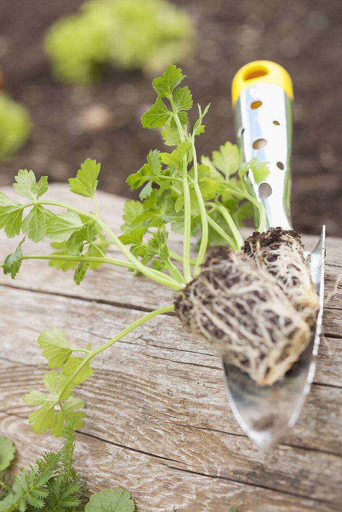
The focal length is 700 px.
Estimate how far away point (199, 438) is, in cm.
42.2
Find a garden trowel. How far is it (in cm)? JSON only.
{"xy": [272, 192], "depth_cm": 46.9}
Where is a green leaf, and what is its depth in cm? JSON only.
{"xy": [146, 174], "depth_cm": 44.7}
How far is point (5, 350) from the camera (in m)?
0.54
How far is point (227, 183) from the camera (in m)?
0.49
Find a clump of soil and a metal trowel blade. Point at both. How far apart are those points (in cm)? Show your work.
Clump of soil: at (243, 316), depth ~ 36.8 cm
Metal trowel blade: at (284, 393), depth ~ 36.3 cm
Difference in the image plane ~ 4.5 cm
Depth difference = 36.8 - 36.3 = 0.5 cm
Straight-line distance = sqrt(difference in the image plane**2 + depth difference**2) = sqrt(4.5**2 + 0.5**2) = 4.5 cm
